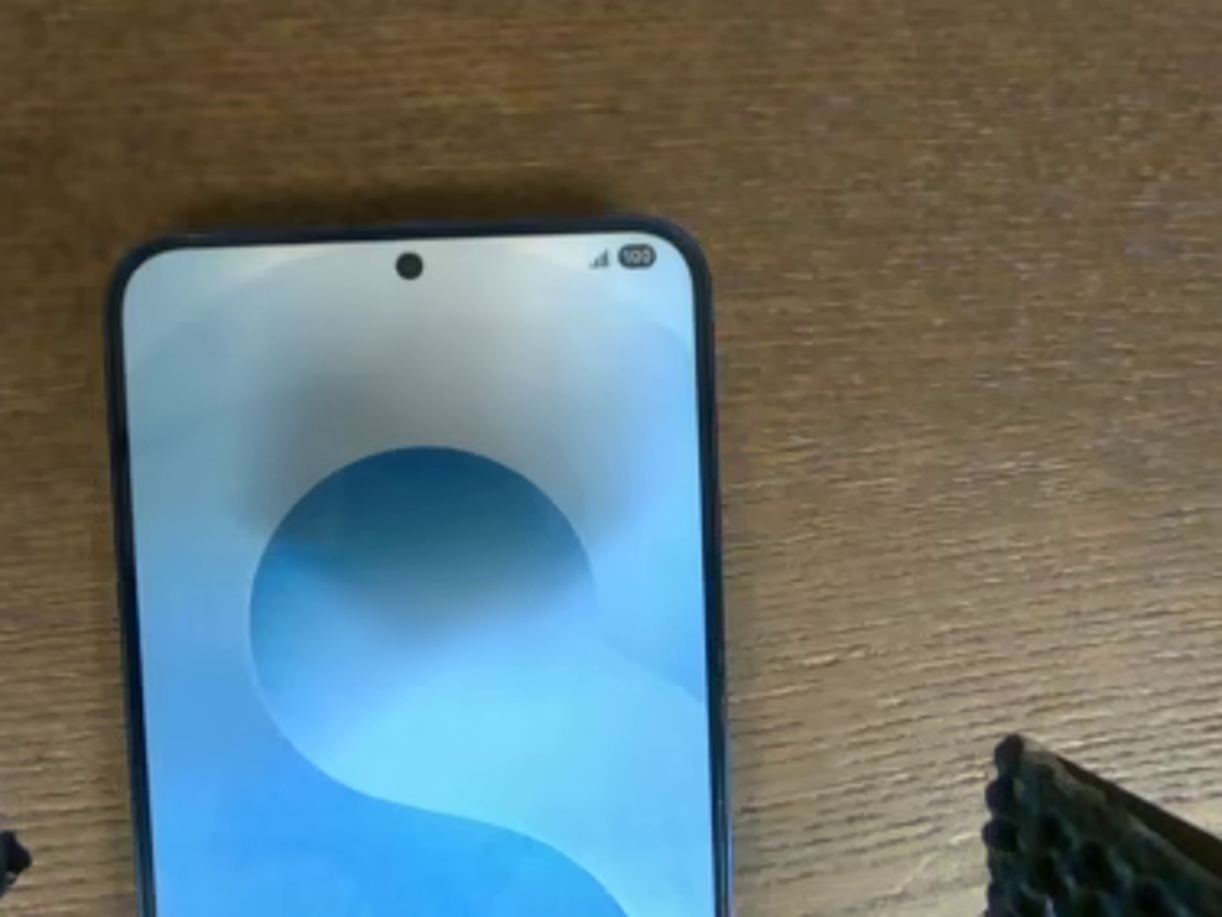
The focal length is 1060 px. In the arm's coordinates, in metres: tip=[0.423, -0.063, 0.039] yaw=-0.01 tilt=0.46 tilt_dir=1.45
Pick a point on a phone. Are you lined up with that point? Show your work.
Phone: pixel (417, 417)
Spot straight below the gripper: (476, 709)
Offset right in the picture ≈ -0.008 m
Offset up in the picture ≈ 0.037 m
Picture right, in the arm's axes = (cos(yaw), sin(yaw)) = (cos(-0.01), sin(-0.01)) = (1.000, -0.010)
Picture up, in the arm's axes = (-sin(yaw), cos(yaw)) = (0.010, 1.000)
Move = offset right · picture right + offset up · picture up = -0.008 · (1.000, -0.010) + 0.037 · (0.010, 1.000) = (-0.008, 0.037) m
New position = tip + move = (0.423, -0.063) + (-0.008, 0.037) = (0.415, -0.026) m
Length of the move = √((-0.008)² + 0.037²) = 0.038 m
Lined up (within 0.02 m)? 0.038 ≥ 0.02, so no
